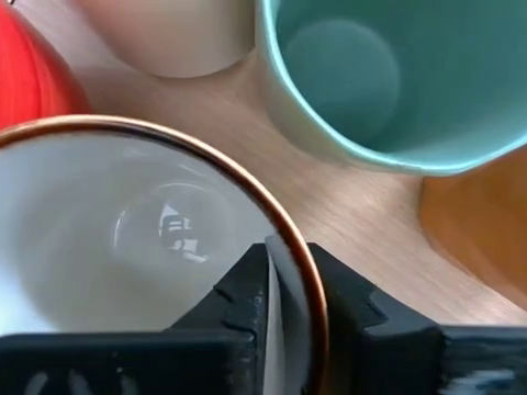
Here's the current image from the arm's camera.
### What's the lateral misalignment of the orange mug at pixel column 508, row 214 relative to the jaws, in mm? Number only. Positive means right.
76

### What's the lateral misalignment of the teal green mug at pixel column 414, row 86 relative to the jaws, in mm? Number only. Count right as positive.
64

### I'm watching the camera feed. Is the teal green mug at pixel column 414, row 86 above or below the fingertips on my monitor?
above

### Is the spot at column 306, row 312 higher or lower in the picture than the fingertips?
lower

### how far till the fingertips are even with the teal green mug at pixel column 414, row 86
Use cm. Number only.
7.7

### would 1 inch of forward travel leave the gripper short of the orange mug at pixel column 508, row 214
nope

